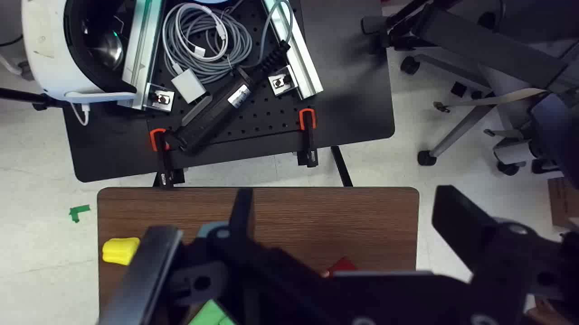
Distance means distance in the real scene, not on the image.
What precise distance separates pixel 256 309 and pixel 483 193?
61.90 inches

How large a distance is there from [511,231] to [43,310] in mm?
1649

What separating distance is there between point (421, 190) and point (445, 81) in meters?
0.457

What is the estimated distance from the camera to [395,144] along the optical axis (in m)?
1.364

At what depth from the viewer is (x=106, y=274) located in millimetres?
622

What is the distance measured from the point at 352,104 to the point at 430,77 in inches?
35.06

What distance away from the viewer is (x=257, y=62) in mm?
579

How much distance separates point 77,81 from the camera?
45.4 centimetres

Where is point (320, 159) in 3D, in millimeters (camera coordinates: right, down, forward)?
(123, -18, 1352)

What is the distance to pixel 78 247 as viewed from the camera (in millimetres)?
1287

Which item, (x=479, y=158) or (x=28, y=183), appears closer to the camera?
(x=28, y=183)

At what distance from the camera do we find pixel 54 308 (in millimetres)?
1288

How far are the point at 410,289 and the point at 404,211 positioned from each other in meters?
0.620

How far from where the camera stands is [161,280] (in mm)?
90

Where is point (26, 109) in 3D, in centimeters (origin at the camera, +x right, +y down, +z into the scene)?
(-98.2, -20.3, 123.5)

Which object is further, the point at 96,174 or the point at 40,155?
the point at 40,155

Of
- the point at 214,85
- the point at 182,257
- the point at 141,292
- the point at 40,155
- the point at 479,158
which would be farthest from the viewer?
the point at 479,158

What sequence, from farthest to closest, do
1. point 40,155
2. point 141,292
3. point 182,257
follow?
1. point 40,155
2. point 182,257
3. point 141,292

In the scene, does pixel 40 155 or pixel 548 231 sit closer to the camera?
pixel 40 155

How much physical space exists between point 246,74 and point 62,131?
104.3cm

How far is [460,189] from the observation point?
1.411m

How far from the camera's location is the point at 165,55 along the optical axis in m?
0.574

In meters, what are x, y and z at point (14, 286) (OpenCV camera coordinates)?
(-1.050, 0.470, 1.267)
